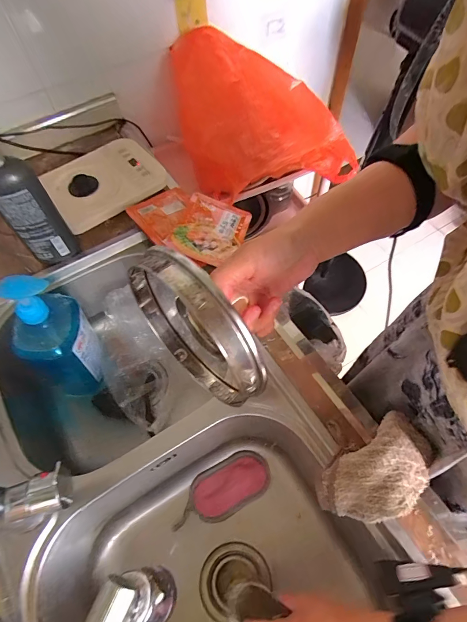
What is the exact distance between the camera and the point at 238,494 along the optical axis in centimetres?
53.1

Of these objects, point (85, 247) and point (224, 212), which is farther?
point (224, 212)

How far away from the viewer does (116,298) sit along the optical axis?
1.985ft

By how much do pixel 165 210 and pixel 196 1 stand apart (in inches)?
18.93

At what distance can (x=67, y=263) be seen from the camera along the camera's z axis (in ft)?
1.942

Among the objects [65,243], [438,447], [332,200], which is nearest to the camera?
[332,200]

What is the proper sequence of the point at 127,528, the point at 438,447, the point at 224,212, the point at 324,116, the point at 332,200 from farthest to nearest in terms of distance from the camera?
the point at 324,116
the point at 224,212
the point at 127,528
the point at 438,447
the point at 332,200

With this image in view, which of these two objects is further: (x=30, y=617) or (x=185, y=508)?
(x=185, y=508)

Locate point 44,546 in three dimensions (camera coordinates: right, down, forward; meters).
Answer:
(-0.226, 0.282, 0.366)

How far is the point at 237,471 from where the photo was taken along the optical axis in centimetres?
54.8

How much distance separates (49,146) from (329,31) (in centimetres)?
78.6

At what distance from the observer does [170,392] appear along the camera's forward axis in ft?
2.051

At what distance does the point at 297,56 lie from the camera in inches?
38.68

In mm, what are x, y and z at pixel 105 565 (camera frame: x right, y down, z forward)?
(-192, 383, 456)

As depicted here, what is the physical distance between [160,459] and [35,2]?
3.036 ft

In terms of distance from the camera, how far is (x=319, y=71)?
3.406 ft

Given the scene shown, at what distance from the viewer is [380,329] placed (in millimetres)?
1446

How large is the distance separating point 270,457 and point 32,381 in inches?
16.64

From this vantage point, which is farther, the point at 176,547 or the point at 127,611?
the point at 176,547

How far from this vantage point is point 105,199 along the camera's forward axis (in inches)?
25.77

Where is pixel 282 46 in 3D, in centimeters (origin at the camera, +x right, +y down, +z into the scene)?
(12.5, -66.7, 94.3)

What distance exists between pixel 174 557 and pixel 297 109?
973 millimetres

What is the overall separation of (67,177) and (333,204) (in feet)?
1.846
